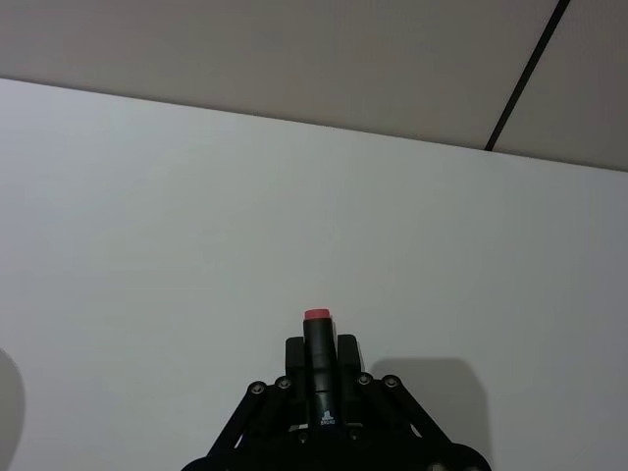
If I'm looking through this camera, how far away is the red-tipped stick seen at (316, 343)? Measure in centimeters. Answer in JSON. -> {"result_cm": 15.7}
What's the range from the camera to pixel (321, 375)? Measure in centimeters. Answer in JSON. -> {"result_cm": 14.8}
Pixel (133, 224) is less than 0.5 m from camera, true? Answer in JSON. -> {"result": true}
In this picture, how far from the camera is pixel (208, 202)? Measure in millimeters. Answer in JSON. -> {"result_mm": 229}
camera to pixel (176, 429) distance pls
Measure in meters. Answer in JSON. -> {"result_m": 0.168}
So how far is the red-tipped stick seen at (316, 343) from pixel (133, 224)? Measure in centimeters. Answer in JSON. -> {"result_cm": 13.0}
